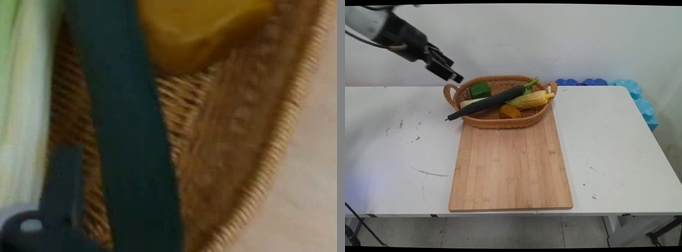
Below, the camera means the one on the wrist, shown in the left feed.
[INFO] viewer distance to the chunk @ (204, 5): 17 inches
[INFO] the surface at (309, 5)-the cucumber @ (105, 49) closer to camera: the cucumber @ (105, 49)
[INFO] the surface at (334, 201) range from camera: 18 inches
